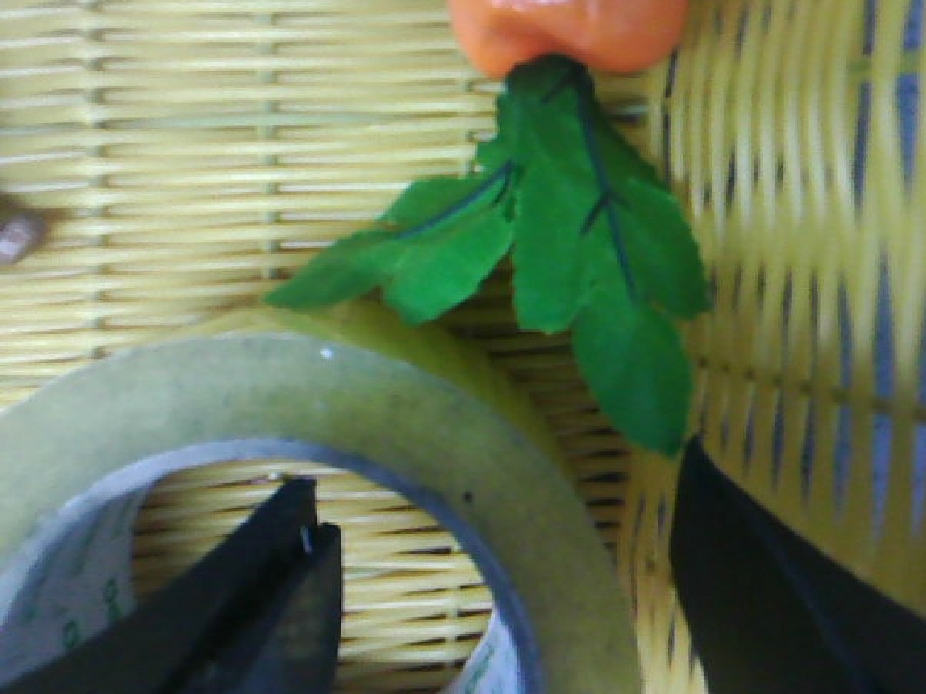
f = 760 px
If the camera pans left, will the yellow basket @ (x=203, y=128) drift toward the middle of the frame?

Yes

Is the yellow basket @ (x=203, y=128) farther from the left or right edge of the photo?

Right

